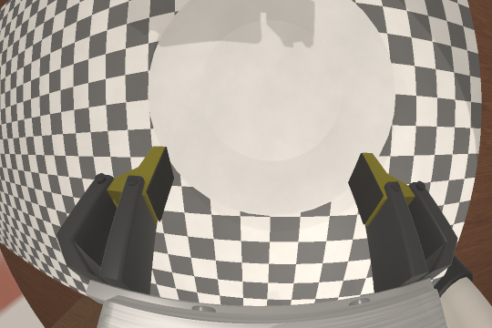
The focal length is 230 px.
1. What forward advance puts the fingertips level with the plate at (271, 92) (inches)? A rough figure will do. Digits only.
5
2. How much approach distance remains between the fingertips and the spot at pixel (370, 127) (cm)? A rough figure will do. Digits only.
9
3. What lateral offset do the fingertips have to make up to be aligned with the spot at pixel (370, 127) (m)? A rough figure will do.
right by 0.11
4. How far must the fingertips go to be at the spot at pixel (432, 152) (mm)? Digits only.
224
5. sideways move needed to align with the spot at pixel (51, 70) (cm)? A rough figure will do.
left by 30
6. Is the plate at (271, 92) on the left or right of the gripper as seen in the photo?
right
